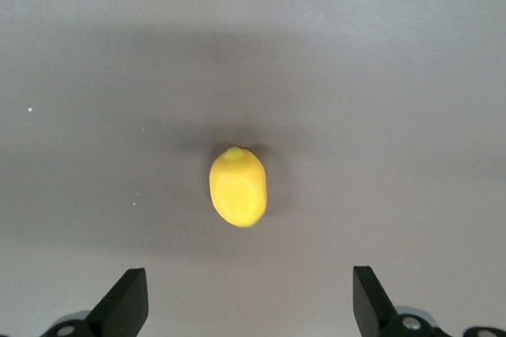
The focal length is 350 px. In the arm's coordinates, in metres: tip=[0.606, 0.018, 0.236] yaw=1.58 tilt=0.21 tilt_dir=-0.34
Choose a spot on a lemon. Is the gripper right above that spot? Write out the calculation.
Lemon: pixel (238, 182)
Where the gripper would land: (276, 133)
Error right in the image: about -0.037 m
Error up in the image: about -0.039 m
Image right, in the arm's axes = (cos(yaw), sin(yaw)) = (cos(1.58), sin(1.58)) = (-0.009, 1.000)
Image up, in the arm's axes = (-sin(yaw), cos(yaw)) = (-1.000, -0.009)
Move = error right * image right + error up * image up = -0.037 * (-0.009, 1.000) + (-0.039) * (-1.000, -0.009) = (0.039, -0.037) m
New position = tip + move = (0.606, 0.018) + (0.039, -0.037) = (0.645, -0.019) m
Length of the move = sqrt(0.039^2 + (-0.037)^2) = 0.054 m
Lined up (within 0.02 m)? 0.054 >= 0.02, so no
